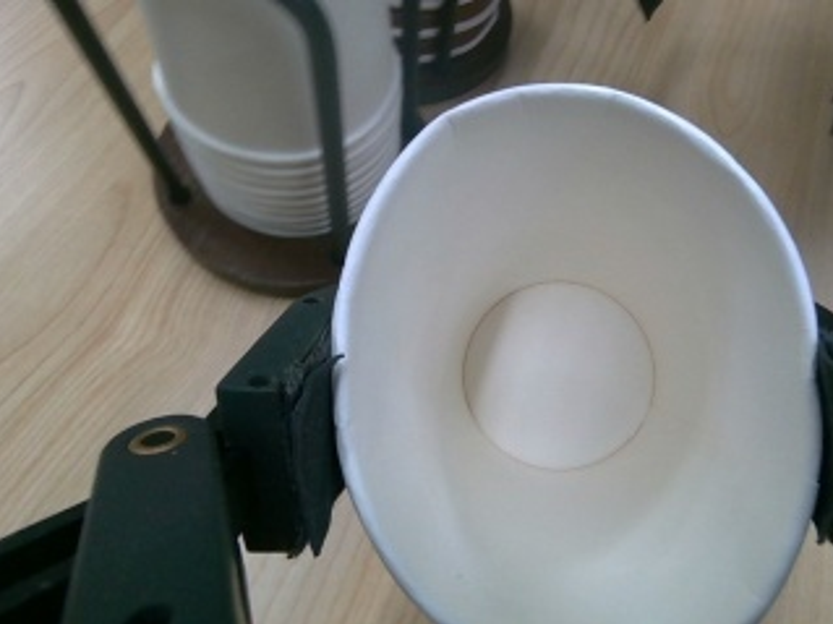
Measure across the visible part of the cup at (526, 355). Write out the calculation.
Physical span ≈ 6.6 cm
Edges: (335, 355), (813, 355)
Span in the image = 813 - 335 = 478 px
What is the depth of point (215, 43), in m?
0.137
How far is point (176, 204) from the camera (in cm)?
20.6
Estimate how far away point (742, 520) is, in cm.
7.9
